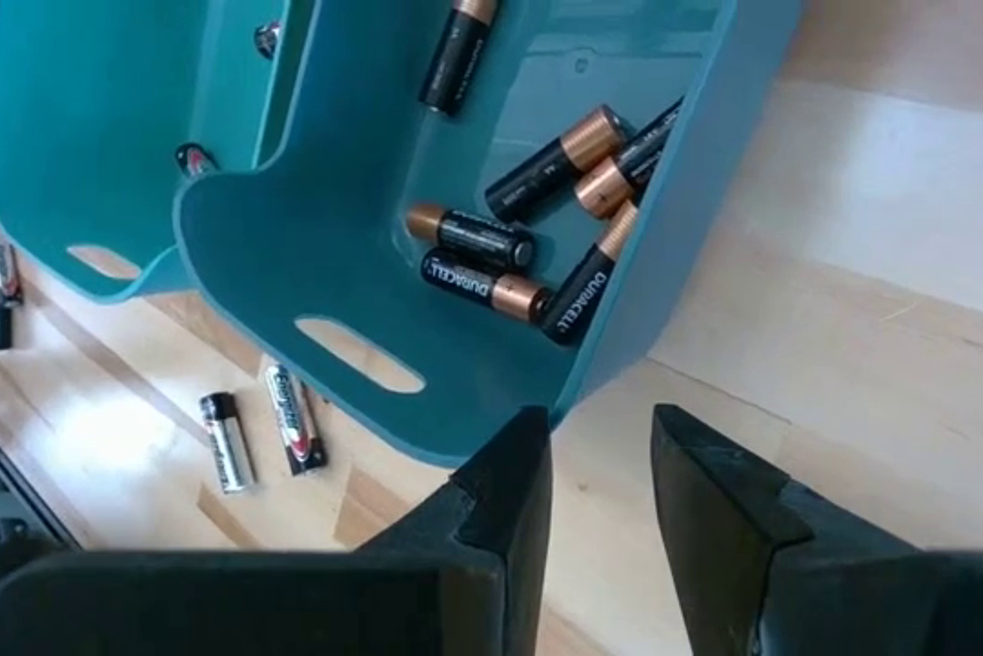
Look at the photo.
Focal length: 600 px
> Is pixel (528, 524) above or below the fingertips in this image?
below
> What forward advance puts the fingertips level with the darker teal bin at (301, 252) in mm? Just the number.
90
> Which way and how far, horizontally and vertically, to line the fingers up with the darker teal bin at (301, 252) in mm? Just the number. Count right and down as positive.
(-86, -14)
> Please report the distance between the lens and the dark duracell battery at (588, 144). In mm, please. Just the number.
178
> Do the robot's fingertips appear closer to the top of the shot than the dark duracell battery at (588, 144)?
no
